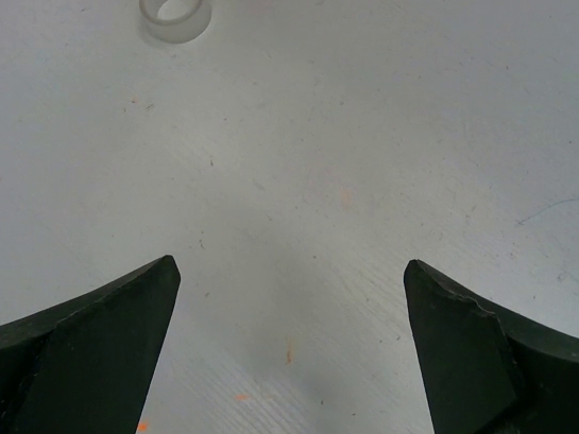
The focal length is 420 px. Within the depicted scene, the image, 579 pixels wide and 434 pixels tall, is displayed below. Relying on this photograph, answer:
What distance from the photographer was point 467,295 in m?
0.11

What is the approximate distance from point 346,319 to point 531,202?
14.1 centimetres

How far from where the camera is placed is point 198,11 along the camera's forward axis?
306mm

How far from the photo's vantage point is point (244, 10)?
0.32m

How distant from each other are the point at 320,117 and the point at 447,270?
0.438 ft

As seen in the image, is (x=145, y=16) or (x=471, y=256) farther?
(x=145, y=16)

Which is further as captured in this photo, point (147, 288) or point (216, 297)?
point (216, 297)

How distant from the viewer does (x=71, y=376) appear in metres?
0.09

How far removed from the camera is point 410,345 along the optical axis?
0.24 m

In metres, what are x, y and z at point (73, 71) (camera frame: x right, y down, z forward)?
(-0.165, -0.111, 0.324)

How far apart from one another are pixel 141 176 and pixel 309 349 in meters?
0.16

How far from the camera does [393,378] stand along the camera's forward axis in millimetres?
240

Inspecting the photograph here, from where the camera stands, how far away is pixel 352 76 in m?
0.30

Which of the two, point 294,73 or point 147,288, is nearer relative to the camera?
point 147,288

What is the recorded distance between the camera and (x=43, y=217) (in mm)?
293

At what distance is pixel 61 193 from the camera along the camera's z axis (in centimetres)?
29.7

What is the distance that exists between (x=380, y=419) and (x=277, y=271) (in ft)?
0.35

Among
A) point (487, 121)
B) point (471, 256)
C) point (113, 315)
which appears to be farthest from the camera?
point (487, 121)

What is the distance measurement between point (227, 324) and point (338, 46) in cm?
21.1

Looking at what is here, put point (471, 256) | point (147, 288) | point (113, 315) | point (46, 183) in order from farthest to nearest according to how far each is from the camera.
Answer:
point (46, 183) → point (471, 256) → point (147, 288) → point (113, 315)

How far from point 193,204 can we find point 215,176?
24 millimetres

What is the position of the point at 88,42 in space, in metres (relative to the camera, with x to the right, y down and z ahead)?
(-0.156, -0.136, 0.330)

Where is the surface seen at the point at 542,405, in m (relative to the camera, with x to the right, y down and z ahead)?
(0.040, 0.030, 0.063)
